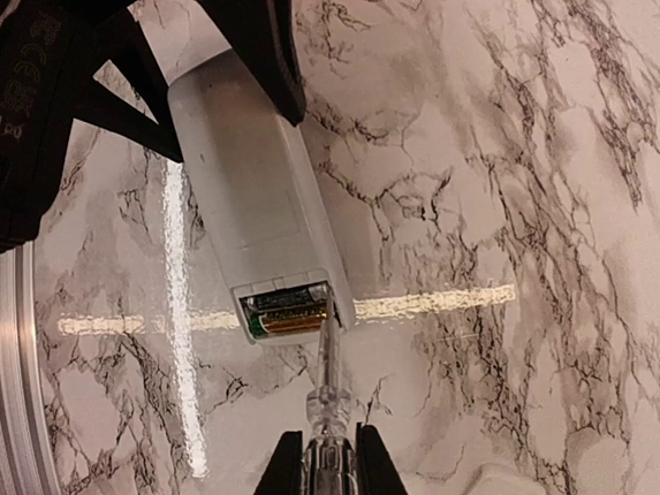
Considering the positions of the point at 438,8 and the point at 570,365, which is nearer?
the point at 570,365

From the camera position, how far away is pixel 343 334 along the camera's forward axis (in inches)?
7.61

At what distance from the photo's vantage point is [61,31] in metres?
0.061

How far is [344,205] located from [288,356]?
0.268 ft

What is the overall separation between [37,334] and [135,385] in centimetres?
7.6

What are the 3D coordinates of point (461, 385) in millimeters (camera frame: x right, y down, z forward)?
(68, 71, 190)

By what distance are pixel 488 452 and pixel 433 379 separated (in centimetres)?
5.6

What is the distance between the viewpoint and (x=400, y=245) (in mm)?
200

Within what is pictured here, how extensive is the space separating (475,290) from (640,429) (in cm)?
15.8

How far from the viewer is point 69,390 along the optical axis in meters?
0.188

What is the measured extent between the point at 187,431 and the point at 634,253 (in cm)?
28.2

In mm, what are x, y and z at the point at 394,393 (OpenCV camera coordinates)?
(33, 73, 189)

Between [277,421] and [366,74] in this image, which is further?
[366,74]

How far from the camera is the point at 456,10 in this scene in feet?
0.730

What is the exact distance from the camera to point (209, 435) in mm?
186

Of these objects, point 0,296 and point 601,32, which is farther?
point 601,32

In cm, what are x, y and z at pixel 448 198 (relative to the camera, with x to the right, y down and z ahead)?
(6.3, -2.6, 20.4)

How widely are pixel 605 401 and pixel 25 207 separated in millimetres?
274

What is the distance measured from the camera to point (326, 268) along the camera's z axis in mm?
161

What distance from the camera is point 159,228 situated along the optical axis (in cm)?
20.1

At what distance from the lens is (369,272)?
0.650 ft
